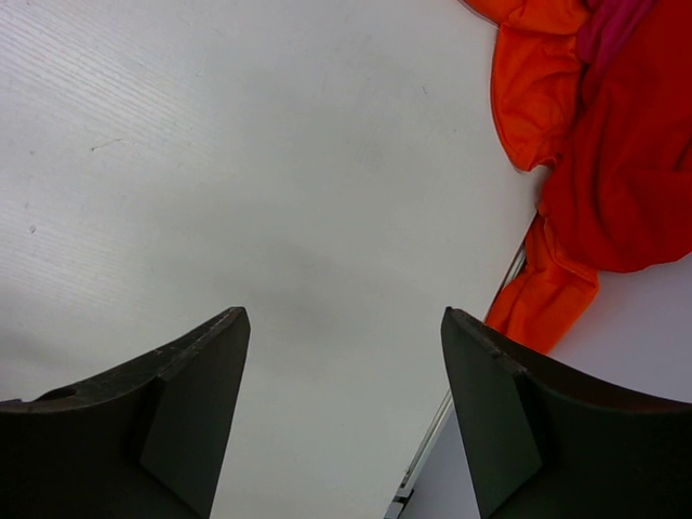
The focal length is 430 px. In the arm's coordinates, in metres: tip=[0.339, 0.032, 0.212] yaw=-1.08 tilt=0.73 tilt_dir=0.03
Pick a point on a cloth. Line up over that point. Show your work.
Cloth: pixel (536, 65)
Going straight down, the gripper lands at: (248, 232)
Error right in the image ≈ 0.269 m
Error up in the image ≈ 0.142 m
Image right, in the arm's axes = (cos(yaw), sin(yaw)) = (cos(-1.08), sin(-1.08)) = (0.471, -0.882)
Image up, in the arm's axes = (-sin(yaw), cos(yaw)) = (0.882, 0.471)
Move = error right × image right + error up × image up = 0.269 × (0.471, -0.882) + 0.142 × (0.882, 0.471) = (0.252, -0.170) m
New position = tip + move = (0.339, 0.032) + (0.252, -0.170) = (0.591, -0.138) m
Distance to move = √(0.252² + (-0.170)²) = 0.304 m
Lined up to begin with (within 0.02 m)? 0.304 ≥ 0.02, so no
